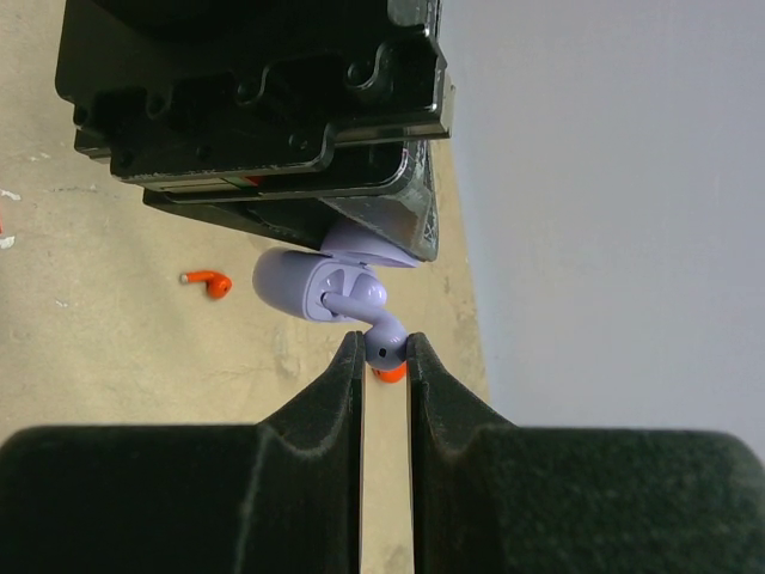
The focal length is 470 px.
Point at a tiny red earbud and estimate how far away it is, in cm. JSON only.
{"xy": [219, 284], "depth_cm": 30.1}
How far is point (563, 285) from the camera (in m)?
0.63
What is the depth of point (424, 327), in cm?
55.4
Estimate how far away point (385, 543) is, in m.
0.51
